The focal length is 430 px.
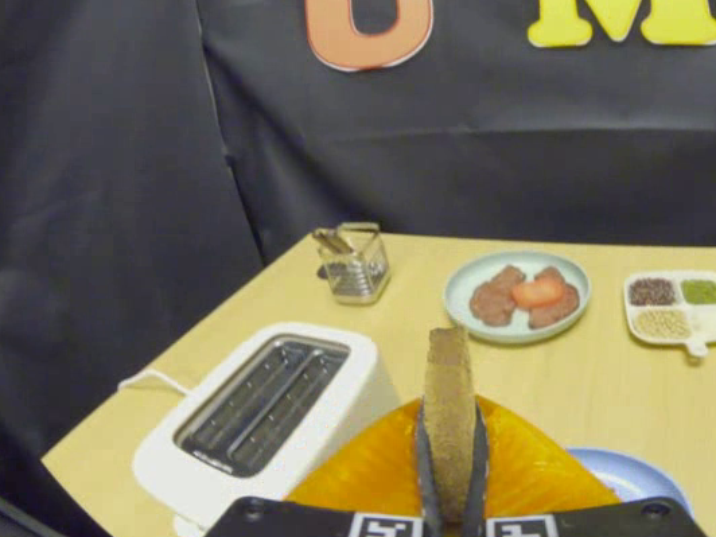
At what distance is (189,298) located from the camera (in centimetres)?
98.5

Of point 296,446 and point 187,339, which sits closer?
point 296,446

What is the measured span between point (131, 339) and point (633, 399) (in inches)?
37.34

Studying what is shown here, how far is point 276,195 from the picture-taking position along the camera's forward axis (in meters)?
1.025

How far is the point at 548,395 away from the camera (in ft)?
1.361

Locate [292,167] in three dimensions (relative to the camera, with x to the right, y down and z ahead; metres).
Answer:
(-0.157, -0.257, 0.966)

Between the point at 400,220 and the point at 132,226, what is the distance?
594 mm

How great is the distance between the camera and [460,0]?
1.998ft

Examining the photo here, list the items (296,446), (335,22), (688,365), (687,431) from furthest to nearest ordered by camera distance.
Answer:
(335,22) > (688,365) > (687,431) > (296,446)

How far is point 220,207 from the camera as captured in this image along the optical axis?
1.011 meters

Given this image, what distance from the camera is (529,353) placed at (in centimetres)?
47.8

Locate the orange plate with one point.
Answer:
[526, 473]

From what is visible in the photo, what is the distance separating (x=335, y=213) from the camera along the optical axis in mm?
982

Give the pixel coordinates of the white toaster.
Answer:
(263, 416)

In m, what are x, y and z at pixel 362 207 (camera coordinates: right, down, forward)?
(0.009, -0.150, 0.940)

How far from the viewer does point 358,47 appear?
29.22 inches

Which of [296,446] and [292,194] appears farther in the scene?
[292,194]

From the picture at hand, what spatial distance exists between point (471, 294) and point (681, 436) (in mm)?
356

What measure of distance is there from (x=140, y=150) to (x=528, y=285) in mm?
817
